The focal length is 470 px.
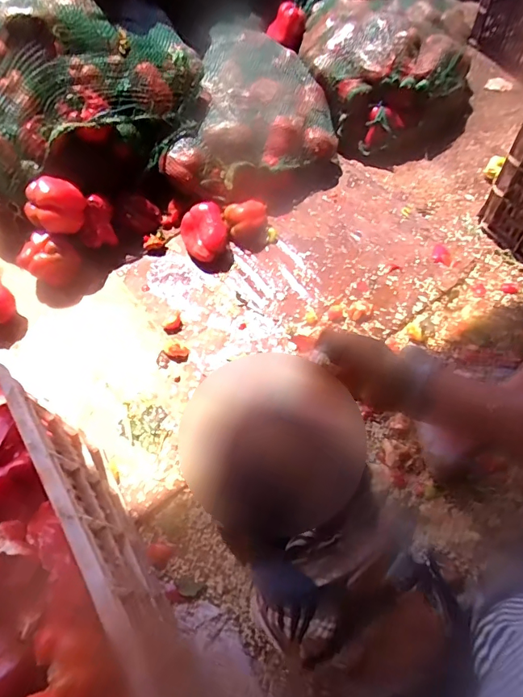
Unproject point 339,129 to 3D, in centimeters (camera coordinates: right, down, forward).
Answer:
(20.1, -57.0, 118.4)

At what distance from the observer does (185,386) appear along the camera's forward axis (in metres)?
0.875

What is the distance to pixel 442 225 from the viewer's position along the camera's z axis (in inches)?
42.61

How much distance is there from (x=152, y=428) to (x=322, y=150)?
2.484 ft

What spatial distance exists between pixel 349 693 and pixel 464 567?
0.492 metres

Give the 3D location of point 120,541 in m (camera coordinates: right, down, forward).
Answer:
(-0.187, 0.255, 0.632)

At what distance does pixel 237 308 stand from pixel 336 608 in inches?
27.22

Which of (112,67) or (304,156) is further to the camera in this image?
(304,156)

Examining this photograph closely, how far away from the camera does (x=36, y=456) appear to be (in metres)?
0.498

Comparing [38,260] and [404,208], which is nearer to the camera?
[38,260]

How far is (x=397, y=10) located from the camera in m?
1.135

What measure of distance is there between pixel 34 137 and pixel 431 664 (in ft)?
3.306

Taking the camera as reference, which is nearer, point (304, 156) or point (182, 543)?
point (182, 543)

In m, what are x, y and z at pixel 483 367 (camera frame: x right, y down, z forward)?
(0.424, 0.034, 0.890)

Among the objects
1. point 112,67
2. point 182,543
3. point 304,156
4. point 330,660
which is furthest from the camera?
point 304,156

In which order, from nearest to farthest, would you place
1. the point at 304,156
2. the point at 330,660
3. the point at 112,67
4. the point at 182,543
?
the point at 330,660, the point at 182,543, the point at 112,67, the point at 304,156

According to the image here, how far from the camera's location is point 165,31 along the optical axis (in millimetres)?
1012

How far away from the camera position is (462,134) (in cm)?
124.9

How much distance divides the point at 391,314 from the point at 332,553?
682 mm

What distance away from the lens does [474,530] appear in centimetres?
73.9

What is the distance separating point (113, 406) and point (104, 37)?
0.726 meters

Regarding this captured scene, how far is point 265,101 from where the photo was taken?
3.425ft

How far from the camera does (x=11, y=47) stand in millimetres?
840
